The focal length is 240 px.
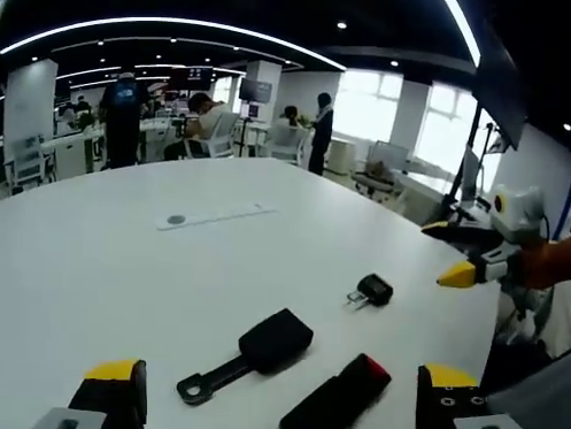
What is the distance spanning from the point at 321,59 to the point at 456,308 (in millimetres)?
6116

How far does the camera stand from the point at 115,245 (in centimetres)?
36.1

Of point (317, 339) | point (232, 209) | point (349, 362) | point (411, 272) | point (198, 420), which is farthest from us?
point (232, 209)

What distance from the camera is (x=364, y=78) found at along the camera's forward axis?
4866 millimetres

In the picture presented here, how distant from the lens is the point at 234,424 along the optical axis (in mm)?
153

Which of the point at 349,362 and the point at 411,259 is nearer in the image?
the point at 349,362

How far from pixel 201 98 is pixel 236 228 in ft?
9.365

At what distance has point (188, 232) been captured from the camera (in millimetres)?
446

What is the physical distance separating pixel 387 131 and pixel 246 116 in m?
2.898

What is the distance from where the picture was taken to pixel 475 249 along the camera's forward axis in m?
0.277

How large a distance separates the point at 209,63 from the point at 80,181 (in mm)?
7020

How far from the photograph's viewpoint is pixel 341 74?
5.249 metres

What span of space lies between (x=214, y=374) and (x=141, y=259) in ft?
0.786

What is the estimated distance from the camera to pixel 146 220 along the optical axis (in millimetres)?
463

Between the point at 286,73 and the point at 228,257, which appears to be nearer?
the point at 228,257

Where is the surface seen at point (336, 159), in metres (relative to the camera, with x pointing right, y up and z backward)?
(0.897, 0.999, -4.220)

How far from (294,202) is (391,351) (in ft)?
1.631

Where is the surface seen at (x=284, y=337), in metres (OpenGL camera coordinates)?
(-0.001, -0.129, -0.234)

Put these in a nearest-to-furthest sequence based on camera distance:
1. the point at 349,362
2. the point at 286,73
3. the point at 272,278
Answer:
1. the point at 349,362
2. the point at 272,278
3. the point at 286,73

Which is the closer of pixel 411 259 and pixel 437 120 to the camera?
pixel 411 259

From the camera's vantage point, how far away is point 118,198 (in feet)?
1.786

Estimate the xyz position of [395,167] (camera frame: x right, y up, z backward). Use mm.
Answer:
(1500, 684, -3063)

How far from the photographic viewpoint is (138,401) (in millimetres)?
57
